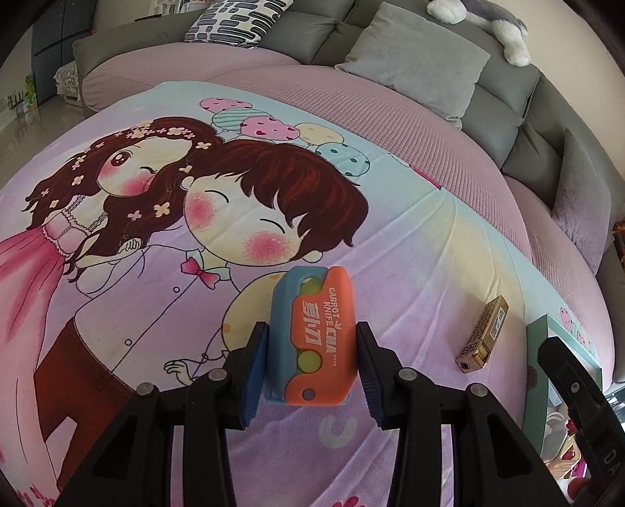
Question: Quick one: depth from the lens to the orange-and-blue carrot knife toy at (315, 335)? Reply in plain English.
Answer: 104 mm.

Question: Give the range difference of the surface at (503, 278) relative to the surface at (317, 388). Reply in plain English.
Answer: Something like 119 mm.

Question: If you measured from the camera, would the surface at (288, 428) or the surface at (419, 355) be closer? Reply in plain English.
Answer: Looks like the surface at (288, 428).

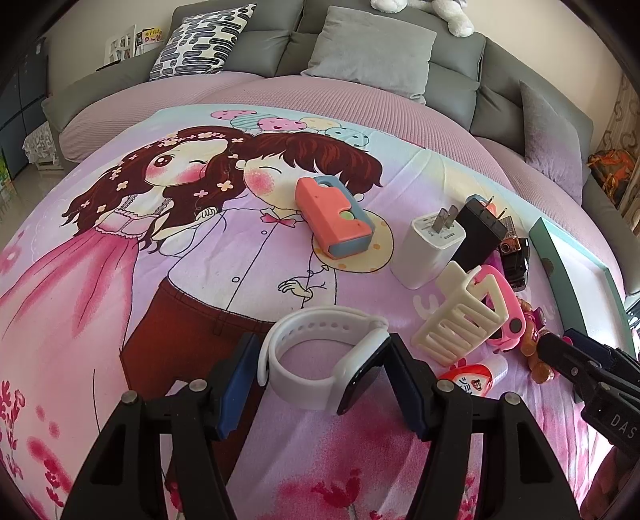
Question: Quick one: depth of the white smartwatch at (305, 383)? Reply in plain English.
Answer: 84 mm.

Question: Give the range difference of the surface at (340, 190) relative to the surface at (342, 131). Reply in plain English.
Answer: Something like -106 mm.

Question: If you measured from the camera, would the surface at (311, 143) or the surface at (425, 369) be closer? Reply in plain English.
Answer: Looks like the surface at (425, 369).

